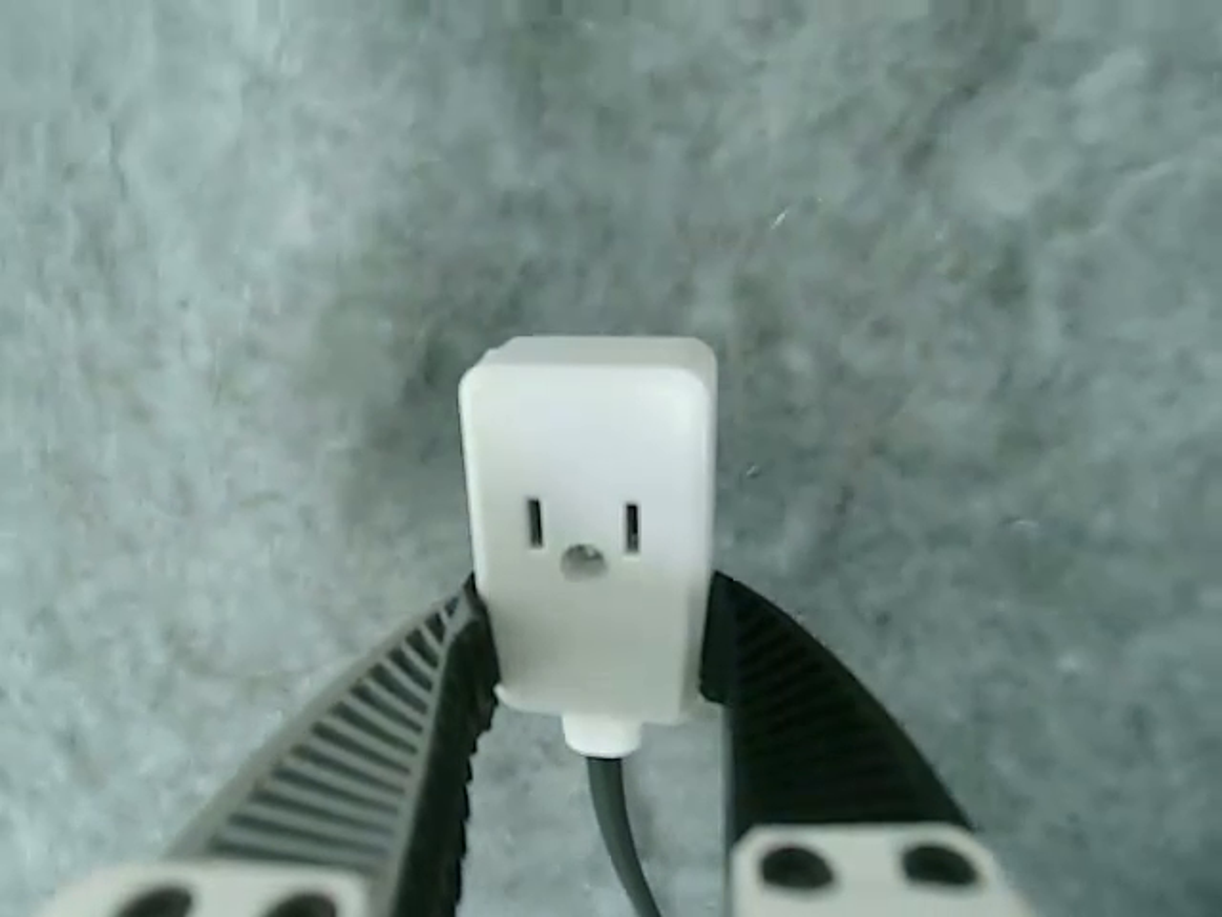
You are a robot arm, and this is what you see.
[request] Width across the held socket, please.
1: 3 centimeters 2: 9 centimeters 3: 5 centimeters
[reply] 1
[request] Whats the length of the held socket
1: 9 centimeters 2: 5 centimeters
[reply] 2
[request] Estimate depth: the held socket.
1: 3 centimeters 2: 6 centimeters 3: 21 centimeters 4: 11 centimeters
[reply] 4
